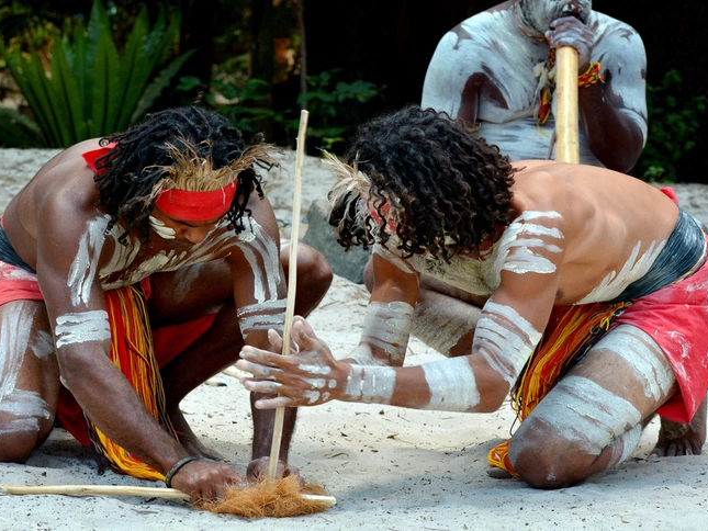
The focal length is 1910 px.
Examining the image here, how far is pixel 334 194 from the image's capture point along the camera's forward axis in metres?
4.66

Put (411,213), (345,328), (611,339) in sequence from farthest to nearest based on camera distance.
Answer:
(345,328), (611,339), (411,213)

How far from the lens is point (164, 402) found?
5.48 meters

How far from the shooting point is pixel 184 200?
4.63 metres

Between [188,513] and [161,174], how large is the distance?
31.7 inches

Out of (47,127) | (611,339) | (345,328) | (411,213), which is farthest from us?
(47,127)

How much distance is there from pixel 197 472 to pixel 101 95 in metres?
11.1

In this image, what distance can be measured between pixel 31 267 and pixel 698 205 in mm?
8109

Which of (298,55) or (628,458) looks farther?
(298,55)

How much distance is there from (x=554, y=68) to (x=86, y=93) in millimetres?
9171

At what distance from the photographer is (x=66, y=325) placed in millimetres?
4636

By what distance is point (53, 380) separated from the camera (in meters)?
5.35

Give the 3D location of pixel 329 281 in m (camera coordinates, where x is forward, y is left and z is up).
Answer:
(5.87, 0.07, -0.05)

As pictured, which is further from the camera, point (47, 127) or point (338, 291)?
point (47, 127)

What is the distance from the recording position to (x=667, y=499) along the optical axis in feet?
14.9

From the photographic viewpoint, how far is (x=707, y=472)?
5.11 metres

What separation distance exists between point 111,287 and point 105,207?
0.55m

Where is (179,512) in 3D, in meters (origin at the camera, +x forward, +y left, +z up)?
(4.37, 0.40, -0.57)

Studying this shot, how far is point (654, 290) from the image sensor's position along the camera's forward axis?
518 centimetres

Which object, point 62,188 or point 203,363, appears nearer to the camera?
point 62,188

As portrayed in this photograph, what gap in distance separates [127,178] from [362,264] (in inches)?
216

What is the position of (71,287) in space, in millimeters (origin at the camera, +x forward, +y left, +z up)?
(4675, 690, -55)

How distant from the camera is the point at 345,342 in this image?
26.2 ft
